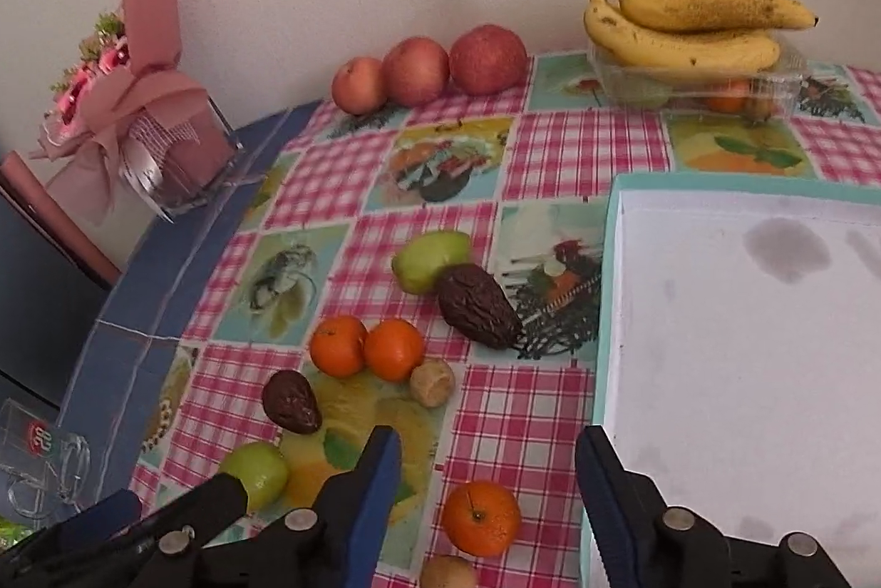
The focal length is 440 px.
Q: Report the depth value at the tray @ (812, 353). Answer in millimeters. Digits only.
A: 186
Q: Report the depth value at the small brown nut @ (448, 579). Answer in millimeters. Digits only.
A: 171
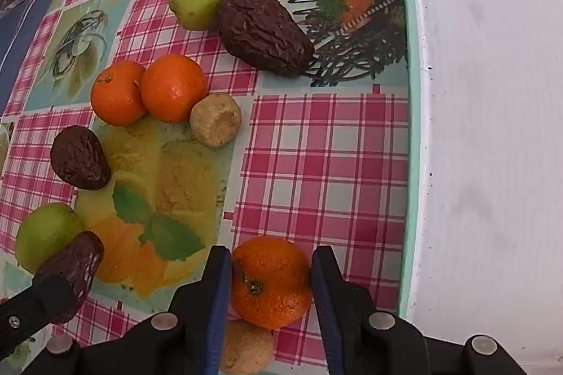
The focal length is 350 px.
Q: Report the depth value at the small brown nut @ (217, 113). Answer in millimeters. Digits only.
A: 155
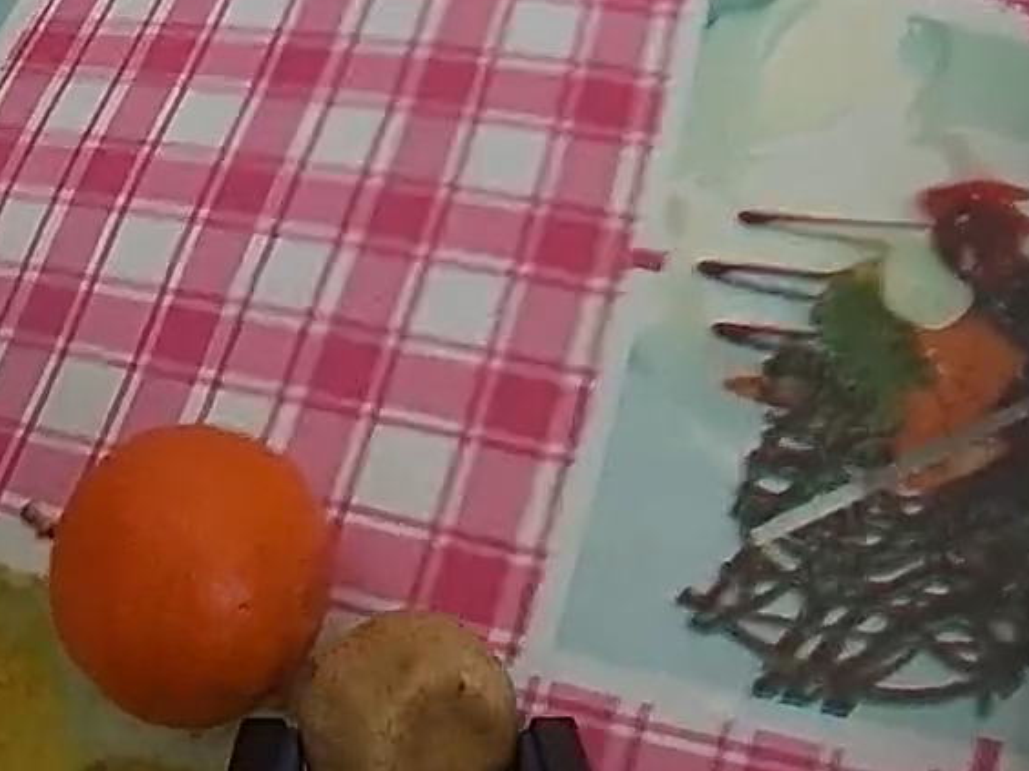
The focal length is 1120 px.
Q: Report the depth value at the orange @ (192, 540). Answer in millimeters. Digits only.
A: 120
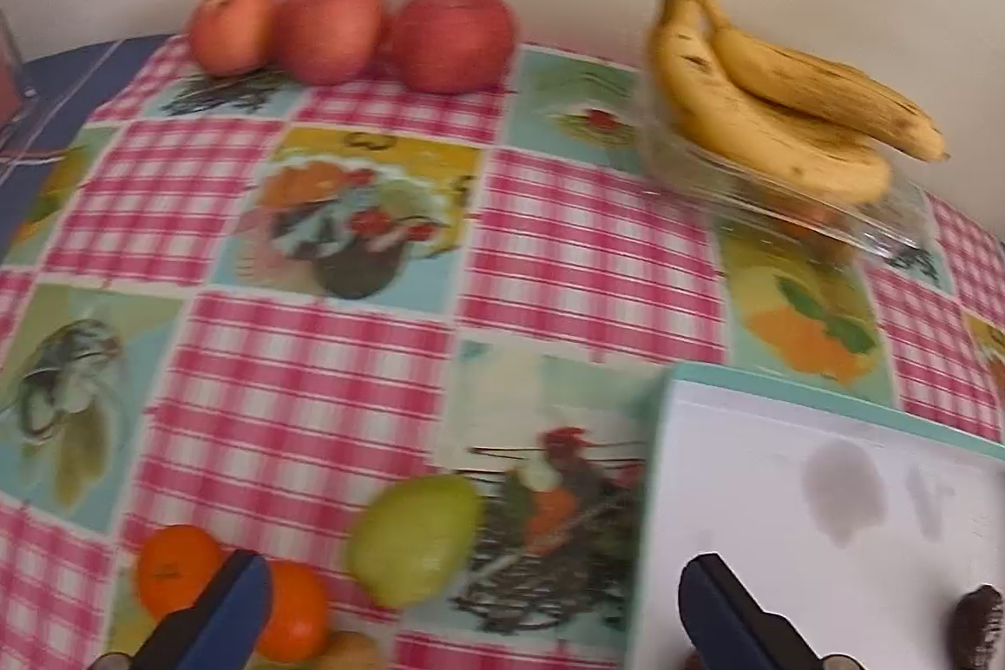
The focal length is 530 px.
Q: Report the depth value at the green fruit @ (416, 535). Answer in millimeters. Digits only.
A: 163
